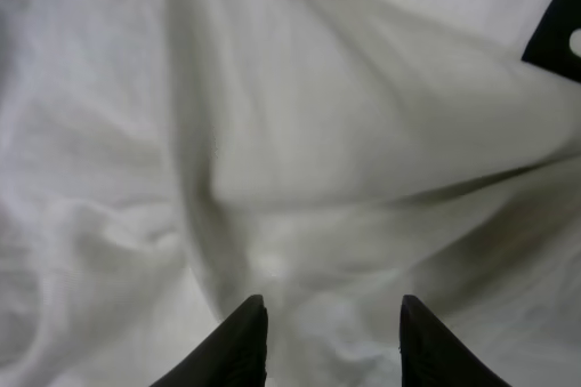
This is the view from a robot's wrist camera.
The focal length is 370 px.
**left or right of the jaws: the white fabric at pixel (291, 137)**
left

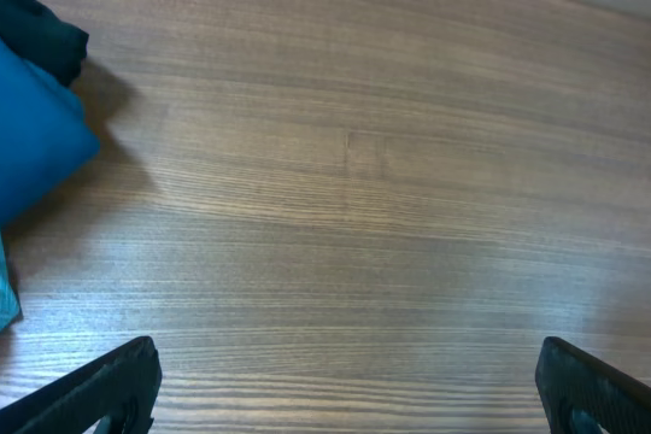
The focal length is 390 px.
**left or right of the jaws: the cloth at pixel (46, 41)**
left

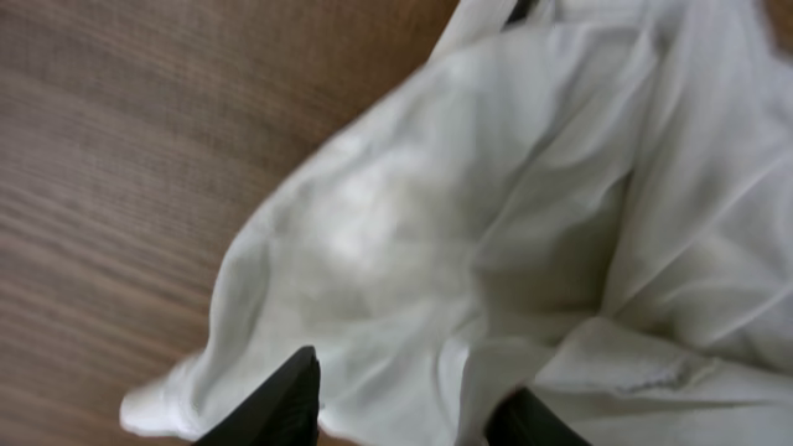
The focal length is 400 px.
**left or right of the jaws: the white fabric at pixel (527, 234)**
right

